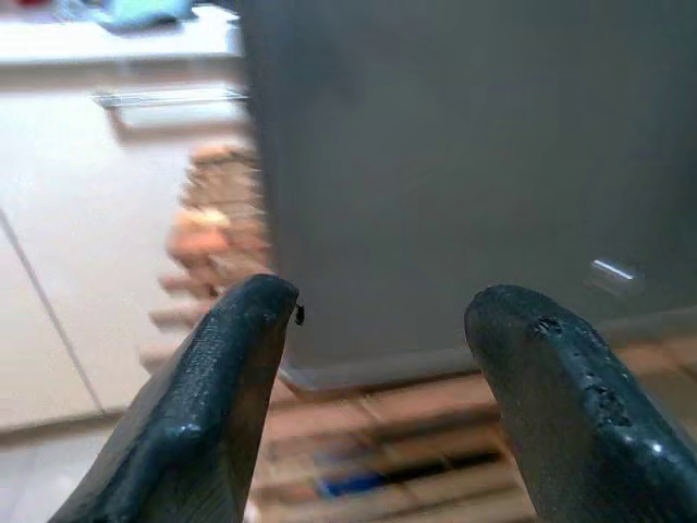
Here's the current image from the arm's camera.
The point at (198, 270) and the point at (293, 300) differ in depth, and the closer of them is the point at (293, 300).
Along the camera's viewing axis, the point at (454, 76) is 19.8 centimetres out.
The point at (132, 116) appears at a camera distance of 61.2 centimetres.
